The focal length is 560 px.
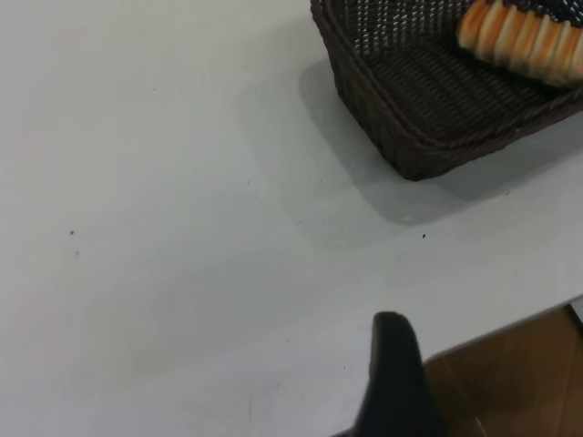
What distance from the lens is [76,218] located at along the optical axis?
0.479 m

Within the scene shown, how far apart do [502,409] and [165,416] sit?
0.949 meters

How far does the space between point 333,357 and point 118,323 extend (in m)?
0.169

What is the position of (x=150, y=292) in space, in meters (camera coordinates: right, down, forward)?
(-0.118, 0.054, 0.450)

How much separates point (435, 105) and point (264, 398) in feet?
0.991

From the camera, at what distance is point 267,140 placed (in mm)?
516

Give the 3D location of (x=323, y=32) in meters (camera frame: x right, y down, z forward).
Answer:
(0.021, -0.154, 0.447)

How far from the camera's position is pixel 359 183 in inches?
19.54

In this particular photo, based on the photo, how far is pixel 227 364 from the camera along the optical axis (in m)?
0.425

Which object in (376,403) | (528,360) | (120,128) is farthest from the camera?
(528,360)

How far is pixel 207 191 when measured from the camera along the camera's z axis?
492mm

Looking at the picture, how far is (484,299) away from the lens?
1.472 ft

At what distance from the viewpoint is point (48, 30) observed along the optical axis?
57.5 centimetres

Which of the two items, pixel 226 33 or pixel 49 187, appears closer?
pixel 49 187

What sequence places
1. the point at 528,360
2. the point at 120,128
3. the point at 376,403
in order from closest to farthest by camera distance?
the point at 376,403 → the point at 120,128 → the point at 528,360

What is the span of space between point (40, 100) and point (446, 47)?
0.393 metres

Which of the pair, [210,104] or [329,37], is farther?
[210,104]

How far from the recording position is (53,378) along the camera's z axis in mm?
420

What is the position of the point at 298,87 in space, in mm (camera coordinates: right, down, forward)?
(1, -134, 544)

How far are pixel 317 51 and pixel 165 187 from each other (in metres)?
0.209

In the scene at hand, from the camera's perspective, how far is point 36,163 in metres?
0.503

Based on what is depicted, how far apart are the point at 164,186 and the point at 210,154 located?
51 mm

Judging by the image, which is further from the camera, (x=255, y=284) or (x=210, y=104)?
(x=210, y=104)
